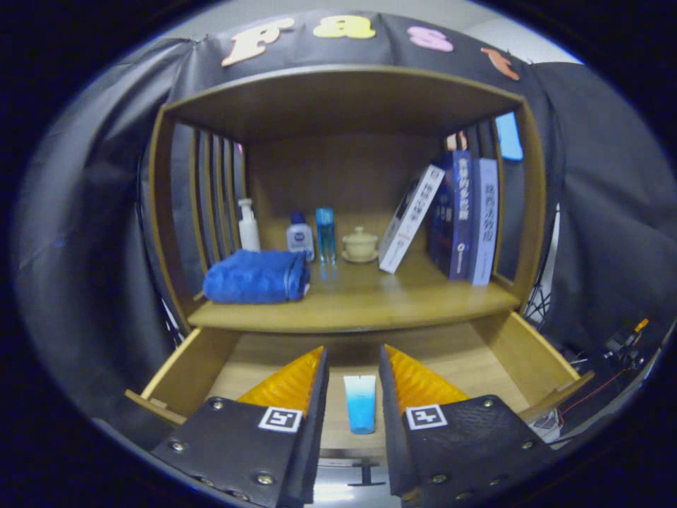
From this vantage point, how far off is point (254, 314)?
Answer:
32.8 centimeters.
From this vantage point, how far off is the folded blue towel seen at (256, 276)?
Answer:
34.8 centimeters.
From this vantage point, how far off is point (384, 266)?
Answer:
46.3 centimeters.
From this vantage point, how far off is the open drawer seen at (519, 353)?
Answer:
23.6 centimeters.
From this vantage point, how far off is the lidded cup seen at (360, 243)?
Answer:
51.7 centimeters.
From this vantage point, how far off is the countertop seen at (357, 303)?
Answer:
34.4 centimeters.
